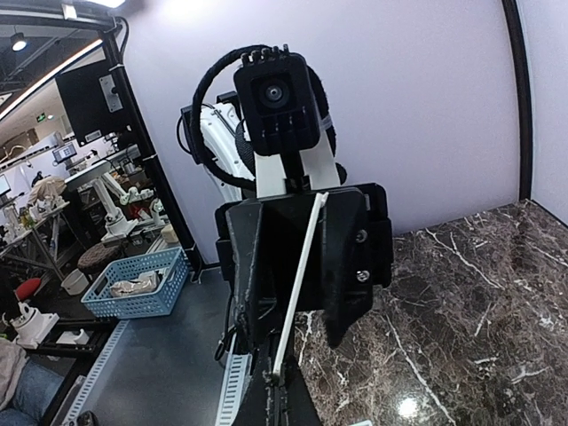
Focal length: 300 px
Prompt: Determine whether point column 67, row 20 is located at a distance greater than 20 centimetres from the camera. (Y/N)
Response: Y

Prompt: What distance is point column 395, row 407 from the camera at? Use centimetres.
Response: 35.8

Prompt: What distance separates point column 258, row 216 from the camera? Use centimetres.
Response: 14.8

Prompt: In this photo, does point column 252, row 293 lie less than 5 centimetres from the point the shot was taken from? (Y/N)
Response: N

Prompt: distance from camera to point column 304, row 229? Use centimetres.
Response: 16.2

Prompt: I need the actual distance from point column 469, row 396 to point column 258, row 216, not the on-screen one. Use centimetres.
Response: 42.7

